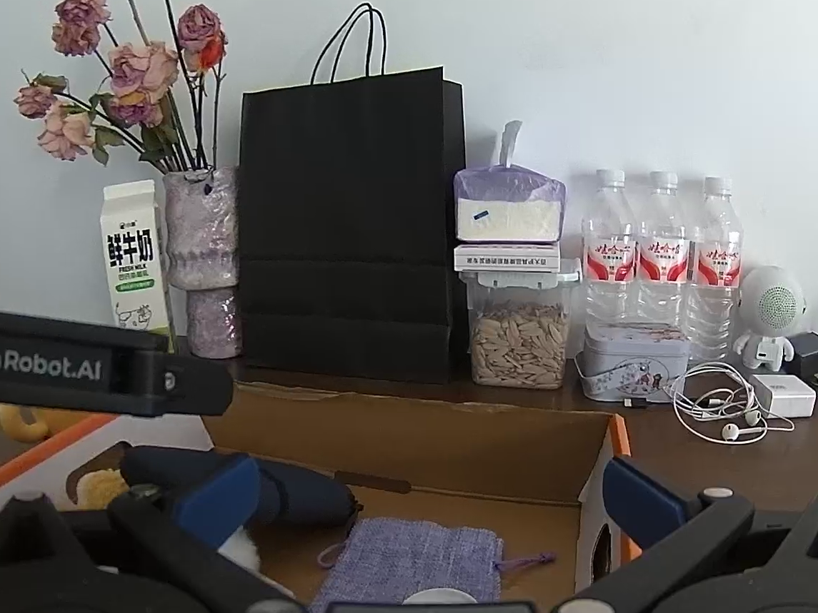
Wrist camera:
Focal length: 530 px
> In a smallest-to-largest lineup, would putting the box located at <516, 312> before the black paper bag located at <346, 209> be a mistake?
No.
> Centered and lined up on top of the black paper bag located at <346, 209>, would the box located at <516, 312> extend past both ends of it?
No.
